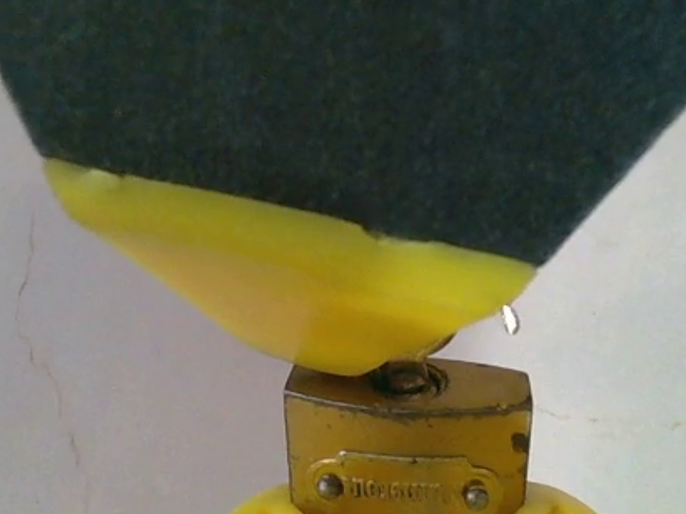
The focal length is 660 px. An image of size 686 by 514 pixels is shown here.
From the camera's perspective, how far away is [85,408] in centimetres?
31.6

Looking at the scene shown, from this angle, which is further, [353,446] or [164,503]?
[164,503]

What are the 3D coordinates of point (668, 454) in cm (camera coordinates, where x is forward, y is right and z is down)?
(19.3, 10.1, 6.2)

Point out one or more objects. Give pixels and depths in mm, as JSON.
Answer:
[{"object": "brass padlock", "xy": [408, 473], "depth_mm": 75}]

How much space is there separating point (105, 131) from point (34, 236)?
363mm

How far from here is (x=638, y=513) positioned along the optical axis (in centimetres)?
19.2

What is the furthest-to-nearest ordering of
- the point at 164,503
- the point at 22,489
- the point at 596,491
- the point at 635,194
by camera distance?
1. the point at 22,489
2. the point at 164,503
3. the point at 635,194
4. the point at 596,491

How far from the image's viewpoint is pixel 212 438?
0.276m

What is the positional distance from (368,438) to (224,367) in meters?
0.218

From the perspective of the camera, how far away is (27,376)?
34.2cm

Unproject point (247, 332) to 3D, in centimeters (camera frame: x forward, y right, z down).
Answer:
(7.1, -1.0, 0.8)

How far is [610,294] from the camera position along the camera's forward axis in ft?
0.713

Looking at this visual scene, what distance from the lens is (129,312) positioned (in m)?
0.322

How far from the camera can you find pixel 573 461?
8.09 inches

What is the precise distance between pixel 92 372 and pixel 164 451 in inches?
2.43

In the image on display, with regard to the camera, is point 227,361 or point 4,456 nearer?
point 227,361

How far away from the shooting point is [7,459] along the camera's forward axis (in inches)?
12.99

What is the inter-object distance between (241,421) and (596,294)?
0.150 m
